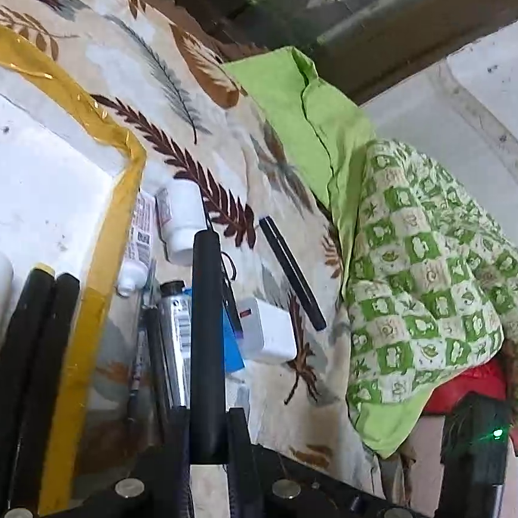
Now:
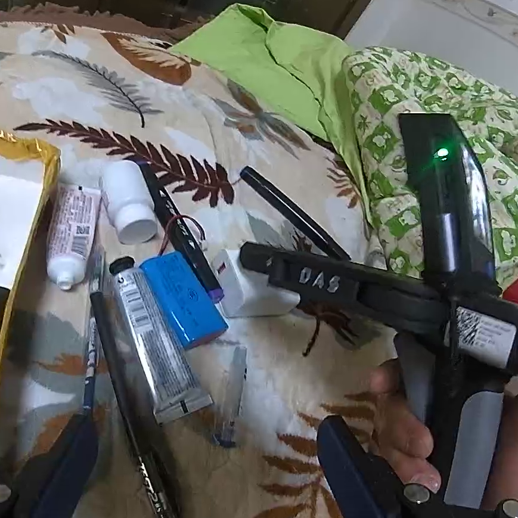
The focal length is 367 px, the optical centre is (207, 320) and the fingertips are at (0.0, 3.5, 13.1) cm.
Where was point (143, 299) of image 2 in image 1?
[191, 327]
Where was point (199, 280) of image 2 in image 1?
[229, 319]
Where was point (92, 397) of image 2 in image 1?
[135, 409]
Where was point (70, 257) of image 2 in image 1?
[138, 265]
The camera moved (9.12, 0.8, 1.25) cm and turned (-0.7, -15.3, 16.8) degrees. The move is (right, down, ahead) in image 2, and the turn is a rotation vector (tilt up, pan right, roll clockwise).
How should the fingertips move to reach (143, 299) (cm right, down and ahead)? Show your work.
Match in image 1: (191, 327)
Lens distortion: small
Corrected for the turn = (191, 327) rotated by (0.7, 15.3, -16.8) degrees = (291, 313)
Disparity in x = 291 − 143 = 148 px
Pixels from centre = 291 − 207 = 84 px
Depth = (focal length × move right − pixels from centre × move ahead) / disparity = (367 × 9.12 − 84 × 1.25) / 148 = (3347.04 − 105) / 148 = 3242.04 / 148 = 21.9 cm
Right of the camera = (x − centre x) × depth / focal length = (143 − 207) × 21.9 / 367 = -3.8 cm
Down from the camera = (y − centre y) × depth / focal length = (299 − 320) × 21.9 / 367 = -1.3 cm
From the fingertips = (right, down, depth) − fingertips = (-3.8, -1.3, 21.9) − (0.0, 3.5, 13.1) = (-3.8, -4.8, 8.8) cm
Would the fingertips close on that exact spot? no
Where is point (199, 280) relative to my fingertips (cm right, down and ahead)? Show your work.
Match in image 1: (229, 319)
Lens distortion: small
Corrected for the turn = (229, 319) rotated by (0.7, 15.3, -16.8) degrees = (328, 293)
Disparity in x = 328 − 199 = 129 px
Pixels from centre = 328 − 207 = 121 px
Depth = (focal length × move right − pixels from centre × move ahead) / disparity = (367 × 9.12 − 121 × 1.25) / 129 = (3347.04 − 151.25) / 129 = 3195.79 / 129 = 24.8 cm
Right of the camera = (x − centre x) × depth / focal length = (199 − 207) × 24.8 / 367 = -0.5 cm
Down from the camera = (y − centre y) × depth / focal length = (280 − 320) × 24.8 / 367 = -2.7 cm
From the fingertips = (right, down, depth) − fingertips = (-0.5, -2.7, 24.8) − (0.0, 3.5, 13.1) = (-0.5, -6.2, 11.7) cm
Would the fingertips close on that exact spot? no
